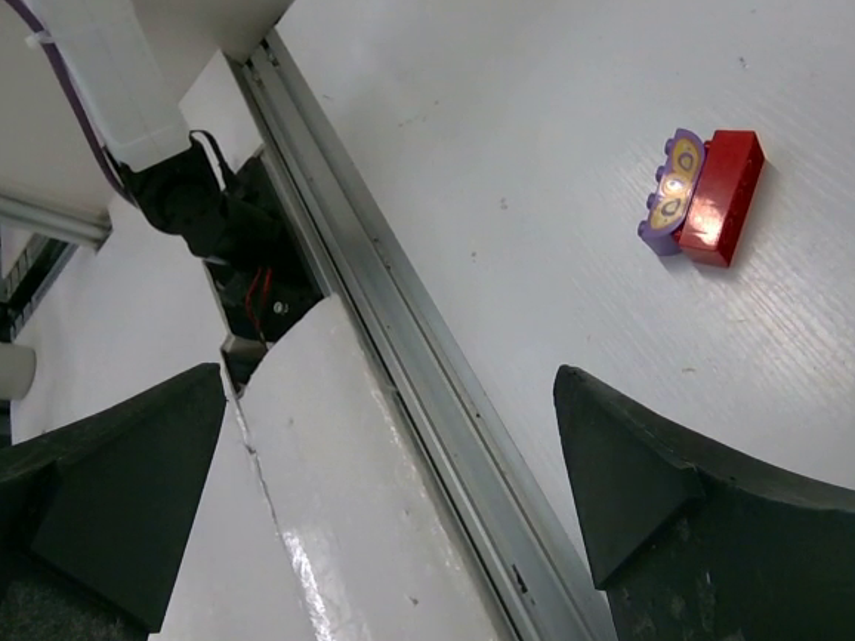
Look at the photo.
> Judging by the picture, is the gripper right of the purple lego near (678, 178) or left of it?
Left.
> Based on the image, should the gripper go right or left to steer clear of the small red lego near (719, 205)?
Left.
